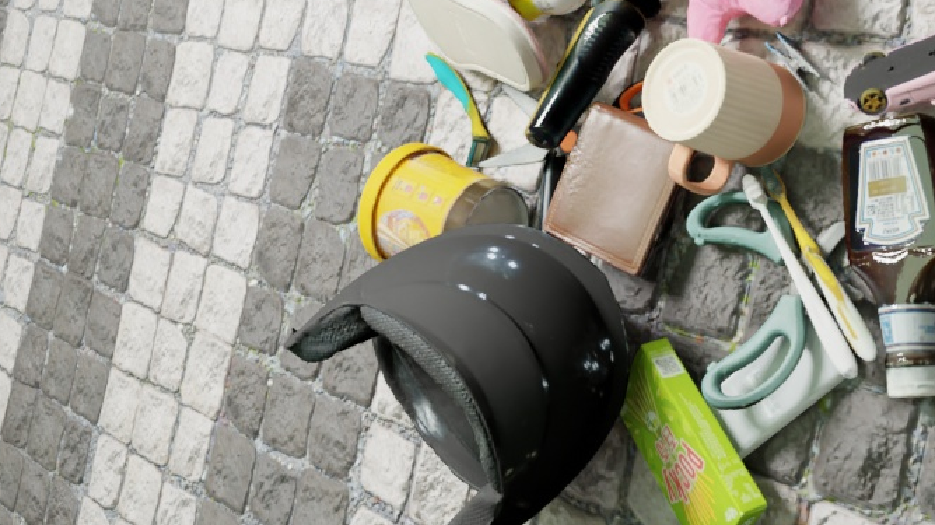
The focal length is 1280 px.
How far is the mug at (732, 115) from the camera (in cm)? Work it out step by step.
Edge pixels: (641, 113), (805, 113)
True size across the line of sight ≈ 12.5 cm
Size in pixels = 805 - 641 = 164 px
Depth = focal length × true size / size in pixels = 1280 × 12.5 / 164 = 97.6 cm
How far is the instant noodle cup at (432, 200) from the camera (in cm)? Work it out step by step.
Edge pixels: (358, 235), (522, 195)
True size across the line of sight ≈ 15.2 cm
Size in pixels = √((522 - 358)² + (235 - 195)²) = 169 px
Depth = focal length × true size / size in pixels = 1280 × 15.2 / 169 = 115.1 cm
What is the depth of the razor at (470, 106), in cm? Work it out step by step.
Edge pixels: (433, 53), (477, 167)
True size across the line of sight ≈ 11.8 cm
Size in pixels = √((477 - 433)² + (167 - 53)²) = 122 px
Depth = focal length × true size / size in pixels = 1280 × 11.8 / 122 = 123.8 cm
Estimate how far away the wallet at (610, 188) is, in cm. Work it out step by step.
Edge pixels: (641, 118), (583, 252)
True size across the line of sight ≈ 12.0 cm
Size in pixels = √((641 - 583)² + (252 - 118)²) = 146 px
Depth = focal length × true size / size in pixels = 1280 × 12.0 / 146 = 105.2 cm
